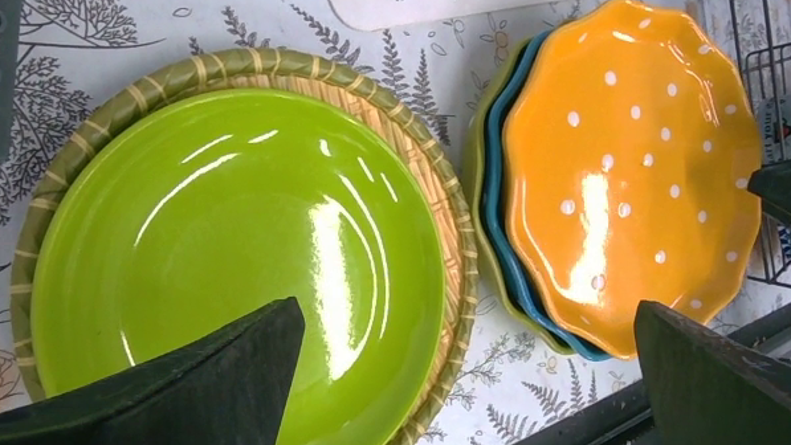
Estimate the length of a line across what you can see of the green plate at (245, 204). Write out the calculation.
Real size: about 14.9 cm
Opposite edges: (72, 188), (425, 376)
Apparent size = sqrt((425 - 72)^2 + (376 - 188)^2) = 400 px
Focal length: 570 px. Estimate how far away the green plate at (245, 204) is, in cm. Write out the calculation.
Depth = focal length * real size / apparent size = 570 * 14.9 / 400 = 21.2 cm
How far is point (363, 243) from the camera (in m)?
0.243
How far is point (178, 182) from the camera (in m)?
0.184
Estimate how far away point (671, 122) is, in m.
0.341
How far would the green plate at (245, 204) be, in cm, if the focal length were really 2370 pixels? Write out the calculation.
Depth = focal length * real size / apparent size = 2370 * 14.9 / 400 = 88.3 cm
